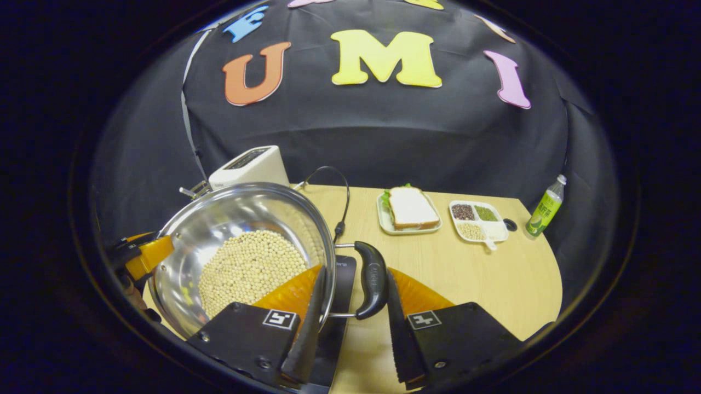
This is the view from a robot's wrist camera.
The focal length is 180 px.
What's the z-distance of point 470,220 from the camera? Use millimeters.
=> approx. 383 mm
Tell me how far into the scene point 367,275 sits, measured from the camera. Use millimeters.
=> approx. 125 mm
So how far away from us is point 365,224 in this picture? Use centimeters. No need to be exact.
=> approx. 42 cm
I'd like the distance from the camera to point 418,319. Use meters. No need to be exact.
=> approx. 0.06 m
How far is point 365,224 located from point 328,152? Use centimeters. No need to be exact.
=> approx. 36 cm
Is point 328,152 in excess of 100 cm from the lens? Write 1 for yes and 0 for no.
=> 0
